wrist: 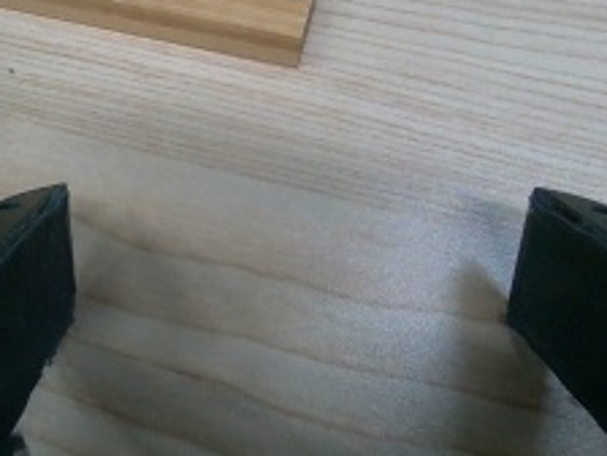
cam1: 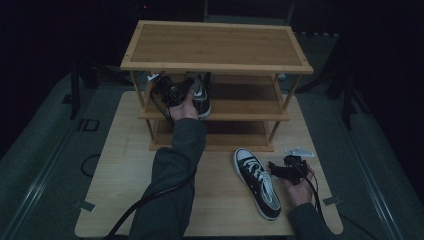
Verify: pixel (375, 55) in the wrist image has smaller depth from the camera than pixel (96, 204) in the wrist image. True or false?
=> false
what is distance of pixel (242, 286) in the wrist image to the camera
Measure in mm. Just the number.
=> 106
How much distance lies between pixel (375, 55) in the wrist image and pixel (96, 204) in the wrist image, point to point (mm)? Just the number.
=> 70
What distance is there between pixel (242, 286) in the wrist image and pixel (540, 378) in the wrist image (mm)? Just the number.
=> 53
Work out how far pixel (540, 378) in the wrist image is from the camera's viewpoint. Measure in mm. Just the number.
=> 105
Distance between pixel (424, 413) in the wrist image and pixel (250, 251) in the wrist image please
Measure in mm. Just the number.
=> 40
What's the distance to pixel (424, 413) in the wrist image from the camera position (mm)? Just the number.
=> 100
